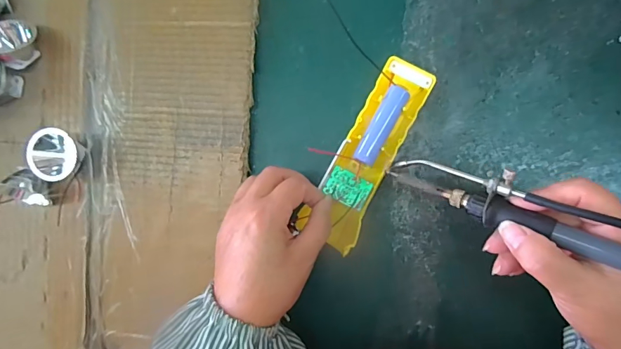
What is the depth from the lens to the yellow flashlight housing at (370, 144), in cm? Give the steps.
Opposite edges: (414, 66), (327, 243)
Actual size across the line of sight: about 16.0 cm
Apparent size = sqrt((414 - 327)^2 + (243 - 66)^2) = 197 px
Focal length: about 400 px
Depth = focal length * actual size / apparent size = 400 * 16.0 / 197 = 32.5 cm
